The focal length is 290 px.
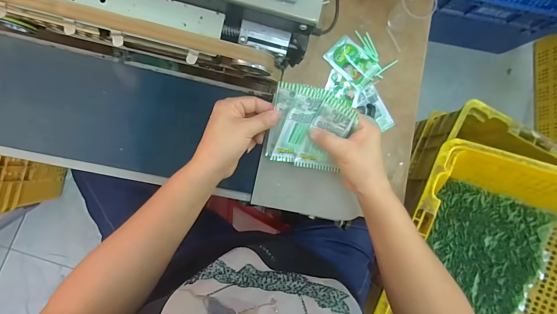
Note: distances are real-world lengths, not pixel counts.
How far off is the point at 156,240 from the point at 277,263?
0.468ft

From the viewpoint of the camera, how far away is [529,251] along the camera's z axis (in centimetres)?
64.8

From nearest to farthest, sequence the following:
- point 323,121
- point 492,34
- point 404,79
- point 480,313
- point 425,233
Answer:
point 323,121, point 425,233, point 404,79, point 480,313, point 492,34

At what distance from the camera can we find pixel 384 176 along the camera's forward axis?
0.332m

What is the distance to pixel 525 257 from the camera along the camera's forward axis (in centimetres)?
64.7

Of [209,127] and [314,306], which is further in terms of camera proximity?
[209,127]

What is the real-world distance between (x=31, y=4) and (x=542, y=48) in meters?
1.607

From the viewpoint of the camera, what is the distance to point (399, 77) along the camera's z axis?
0.602 meters

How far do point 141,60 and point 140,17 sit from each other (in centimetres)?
26.1

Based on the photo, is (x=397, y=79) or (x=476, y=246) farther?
(x=476, y=246)

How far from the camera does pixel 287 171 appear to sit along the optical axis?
40.3 centimetres

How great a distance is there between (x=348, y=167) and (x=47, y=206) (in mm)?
1111

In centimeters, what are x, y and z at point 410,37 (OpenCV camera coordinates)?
(27.3, -24.8, 59.4)

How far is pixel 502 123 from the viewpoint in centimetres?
68.4

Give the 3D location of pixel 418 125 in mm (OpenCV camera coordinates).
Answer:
(405, -92, 836)

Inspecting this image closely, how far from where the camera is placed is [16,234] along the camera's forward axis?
37.57 inches

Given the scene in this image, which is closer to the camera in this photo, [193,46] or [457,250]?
[193,46]

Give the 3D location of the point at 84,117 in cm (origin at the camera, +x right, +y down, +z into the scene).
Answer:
(-37.9, -7.8, 56.1)

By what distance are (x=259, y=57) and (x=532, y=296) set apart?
857mm

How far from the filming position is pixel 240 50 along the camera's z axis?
12.07 inches

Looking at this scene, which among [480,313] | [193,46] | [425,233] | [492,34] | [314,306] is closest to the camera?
[314,306]

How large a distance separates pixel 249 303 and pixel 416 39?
0.598m

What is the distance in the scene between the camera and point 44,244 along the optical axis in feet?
3.284
